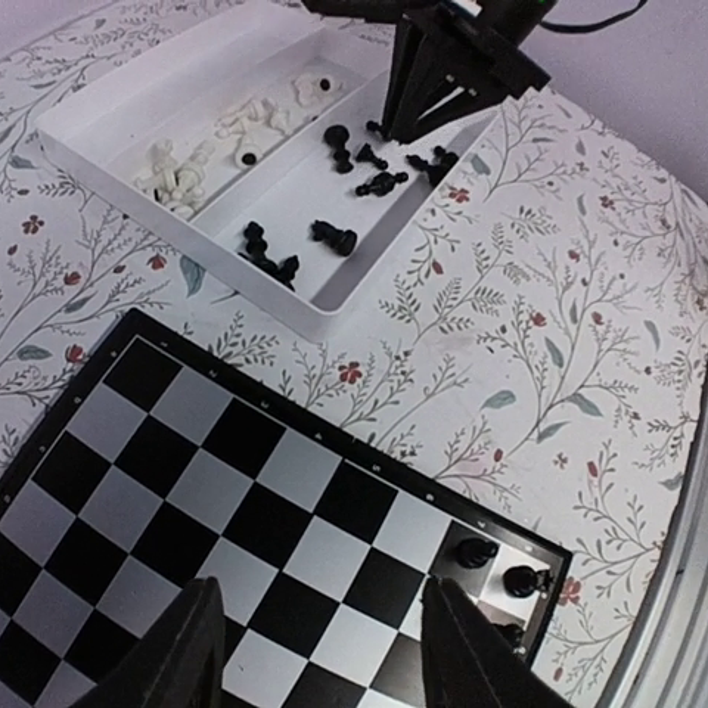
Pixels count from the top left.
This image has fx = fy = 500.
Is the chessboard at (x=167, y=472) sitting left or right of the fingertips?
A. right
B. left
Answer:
B.
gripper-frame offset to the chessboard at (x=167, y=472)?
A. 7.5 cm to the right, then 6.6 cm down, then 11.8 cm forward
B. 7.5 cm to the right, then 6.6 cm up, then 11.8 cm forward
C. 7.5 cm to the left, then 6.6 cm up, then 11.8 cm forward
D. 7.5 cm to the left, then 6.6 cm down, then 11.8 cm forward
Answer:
D.
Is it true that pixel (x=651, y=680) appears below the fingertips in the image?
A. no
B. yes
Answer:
B.
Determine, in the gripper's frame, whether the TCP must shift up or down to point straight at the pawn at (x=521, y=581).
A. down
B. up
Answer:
A.
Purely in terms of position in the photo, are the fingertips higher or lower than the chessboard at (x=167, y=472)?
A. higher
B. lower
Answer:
B.
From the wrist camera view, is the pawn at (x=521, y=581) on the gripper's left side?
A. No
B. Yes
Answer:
A.
